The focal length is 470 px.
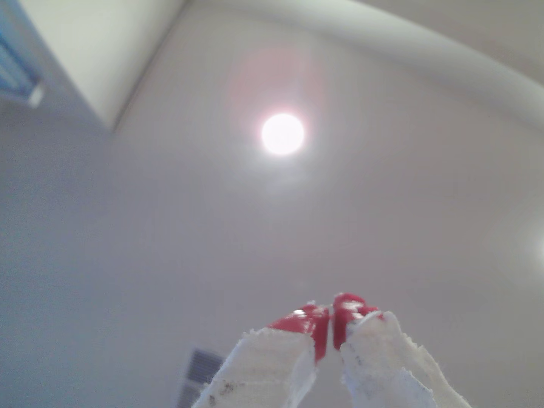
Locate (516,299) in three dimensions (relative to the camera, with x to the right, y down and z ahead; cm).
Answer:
(43.0, 16.8, 70.7)

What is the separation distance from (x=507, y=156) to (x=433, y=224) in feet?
0.690

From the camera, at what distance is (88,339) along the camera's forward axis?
712 mm

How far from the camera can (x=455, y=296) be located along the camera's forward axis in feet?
2.339

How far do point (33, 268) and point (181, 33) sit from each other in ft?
1.724

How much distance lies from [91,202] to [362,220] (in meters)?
0.464

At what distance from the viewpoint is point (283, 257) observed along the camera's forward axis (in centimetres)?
73.5

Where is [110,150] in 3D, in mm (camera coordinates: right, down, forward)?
(-290, -96, 784)

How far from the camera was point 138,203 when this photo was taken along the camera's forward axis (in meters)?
0.761

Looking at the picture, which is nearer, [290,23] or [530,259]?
[530,259]

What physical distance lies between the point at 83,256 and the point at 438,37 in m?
0.722

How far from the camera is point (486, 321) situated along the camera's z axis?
702mm

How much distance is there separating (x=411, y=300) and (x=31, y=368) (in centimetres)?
69.3

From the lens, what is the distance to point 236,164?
770mm

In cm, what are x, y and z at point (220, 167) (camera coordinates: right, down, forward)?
(-8.6, -6.1, 77.0)

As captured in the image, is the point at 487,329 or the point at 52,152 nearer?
the point at 487,329

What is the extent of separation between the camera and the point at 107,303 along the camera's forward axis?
72.5 cm

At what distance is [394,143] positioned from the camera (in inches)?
30.43

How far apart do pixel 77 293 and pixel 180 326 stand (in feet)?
0.642

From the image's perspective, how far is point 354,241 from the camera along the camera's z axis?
29.04 inches
